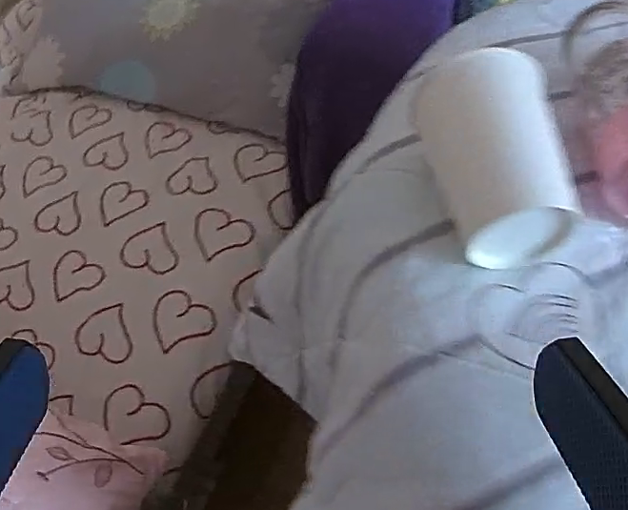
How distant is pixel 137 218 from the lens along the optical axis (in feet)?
2.83

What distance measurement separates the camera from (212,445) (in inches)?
30.15

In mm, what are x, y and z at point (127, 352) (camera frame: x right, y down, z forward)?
(-239, 130, 730)

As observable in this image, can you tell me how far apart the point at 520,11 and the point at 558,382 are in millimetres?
392

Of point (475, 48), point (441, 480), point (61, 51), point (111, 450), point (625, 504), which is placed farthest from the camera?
point (61, 51)

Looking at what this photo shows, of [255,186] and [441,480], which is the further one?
[255,186]

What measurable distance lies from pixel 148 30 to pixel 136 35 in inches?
0.99

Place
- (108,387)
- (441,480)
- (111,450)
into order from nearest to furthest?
(441,480), (111,450), (108,387)

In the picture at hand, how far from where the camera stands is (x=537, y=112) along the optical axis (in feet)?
0.83

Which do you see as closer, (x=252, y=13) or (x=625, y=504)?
(x=625, y=504)

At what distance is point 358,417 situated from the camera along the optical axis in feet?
0.87

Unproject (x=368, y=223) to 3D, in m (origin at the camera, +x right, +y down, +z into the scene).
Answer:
(0.028, -0.016, 0.303)

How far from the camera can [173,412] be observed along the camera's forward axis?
2.237 feet

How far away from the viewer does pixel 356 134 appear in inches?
27.81

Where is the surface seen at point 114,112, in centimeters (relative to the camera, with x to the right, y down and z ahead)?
(-36.8, -25.7, 101.9)

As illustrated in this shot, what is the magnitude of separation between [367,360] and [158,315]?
54.6cm

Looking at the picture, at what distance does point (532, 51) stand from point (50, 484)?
0.54 m

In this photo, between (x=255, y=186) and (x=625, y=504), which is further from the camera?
(x=255, y=186)

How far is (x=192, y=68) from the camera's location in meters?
0.96

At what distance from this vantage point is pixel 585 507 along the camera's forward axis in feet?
0.65

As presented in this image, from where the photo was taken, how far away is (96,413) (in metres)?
0.68

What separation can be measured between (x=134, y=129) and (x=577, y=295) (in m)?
0.89

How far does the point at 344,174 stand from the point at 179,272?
1.654 feet
